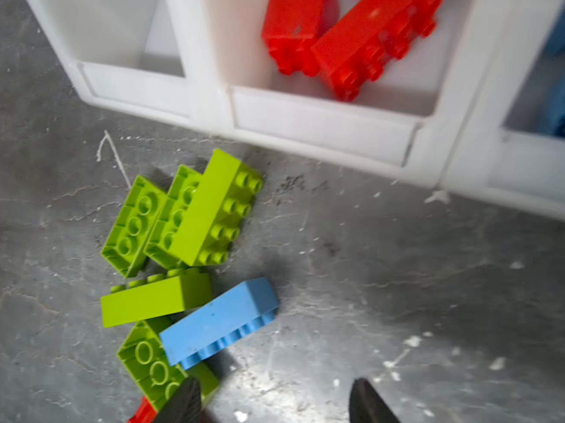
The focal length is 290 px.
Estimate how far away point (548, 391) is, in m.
0.132
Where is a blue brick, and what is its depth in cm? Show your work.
Location: (218, 320)
Opposite edges: (166, 354), (274, 292)
Apparent size = sqrt((274 - 166)**2 + (354 - 292)**2) = 125 px
Real size ~ 7.0 cm
Depth = focal length * real size / apparent size = 290 * 7.0 / 125 = 16.2 cm
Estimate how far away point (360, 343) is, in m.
0.161
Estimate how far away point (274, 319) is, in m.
0.168
